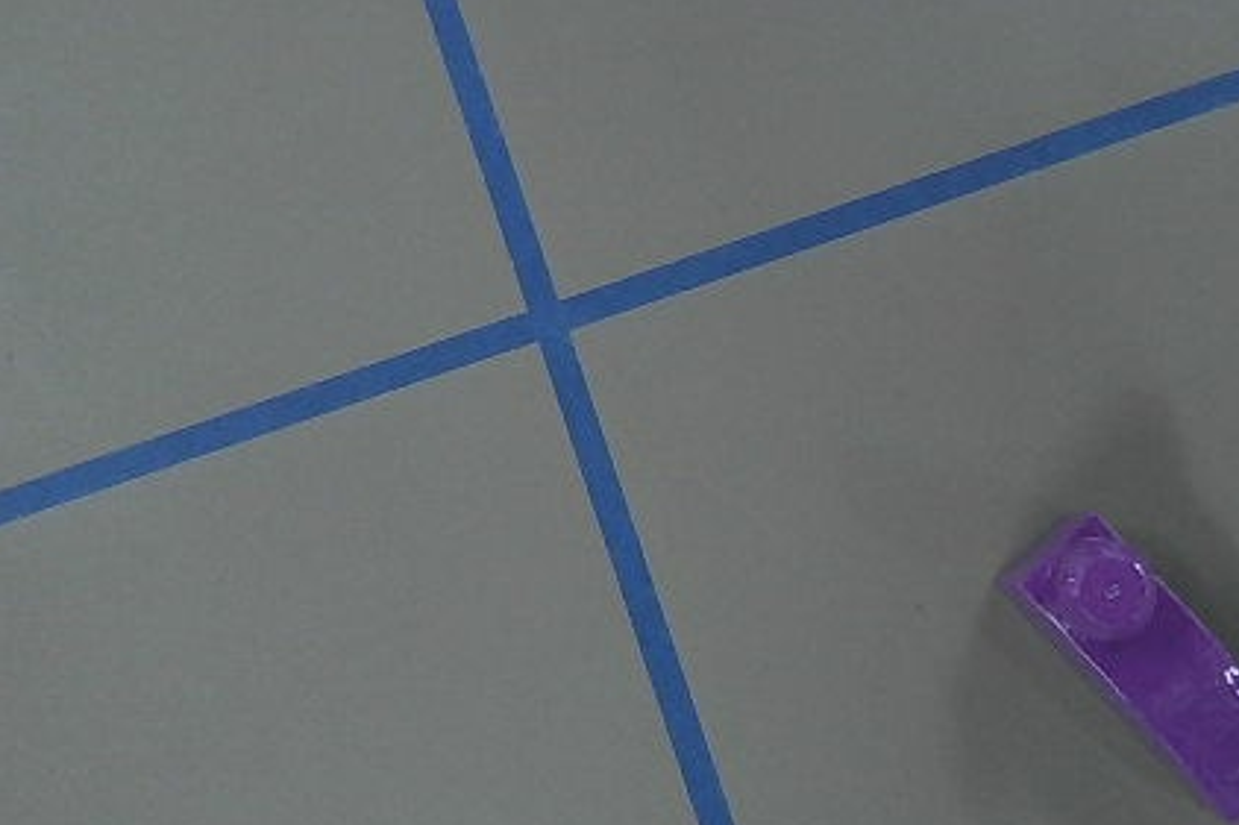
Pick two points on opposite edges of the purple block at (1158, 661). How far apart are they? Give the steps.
Physical span ≈ 3.2 cm
Opposite edges: (1116, 702), (1199, 623)
Span in pixels = √((1199 - 1116)² + (702 - 623)²) = 115 px
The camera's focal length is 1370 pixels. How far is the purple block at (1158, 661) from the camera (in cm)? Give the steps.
Distance from the camera = focal length · physical span / span in pixels = 1370 · 3.2 / 115 = 38.1 cm
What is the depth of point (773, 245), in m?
0.427
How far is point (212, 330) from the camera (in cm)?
42.0
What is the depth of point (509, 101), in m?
0.431
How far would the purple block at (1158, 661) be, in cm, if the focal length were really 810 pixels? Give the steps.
Distance from the camera = focal length · physical span / span in pixels = 810 · 3.2 / 115 = 22.5 cm
